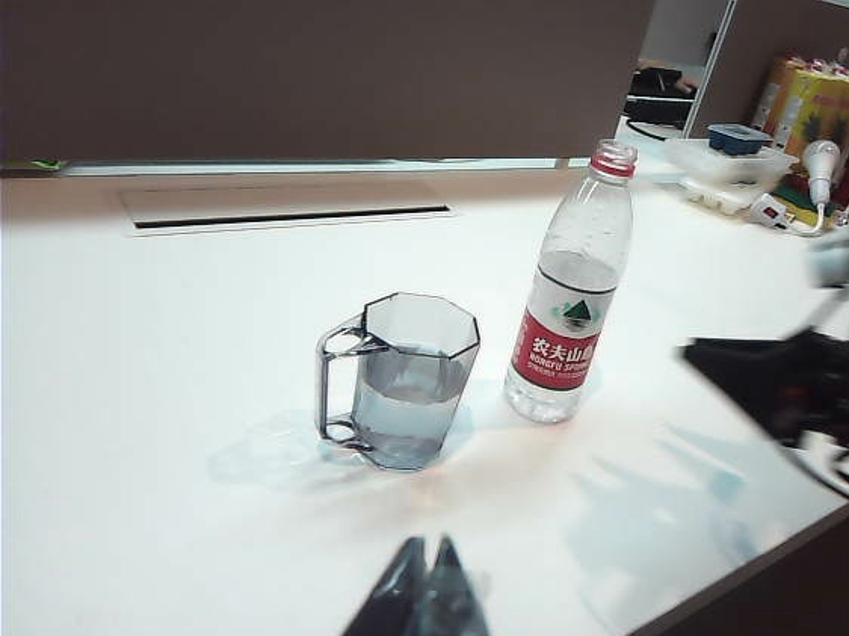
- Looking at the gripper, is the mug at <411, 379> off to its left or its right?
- left
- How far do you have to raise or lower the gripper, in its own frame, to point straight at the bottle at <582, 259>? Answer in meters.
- 0.143 m down
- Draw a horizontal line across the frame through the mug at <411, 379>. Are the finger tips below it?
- yes
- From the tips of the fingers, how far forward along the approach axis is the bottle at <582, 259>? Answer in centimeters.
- about 38.5 cm
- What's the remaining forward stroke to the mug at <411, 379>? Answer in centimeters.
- about 29.6 cm
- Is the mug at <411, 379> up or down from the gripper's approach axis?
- down
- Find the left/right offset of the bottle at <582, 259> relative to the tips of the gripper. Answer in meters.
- 0.069 m to the right
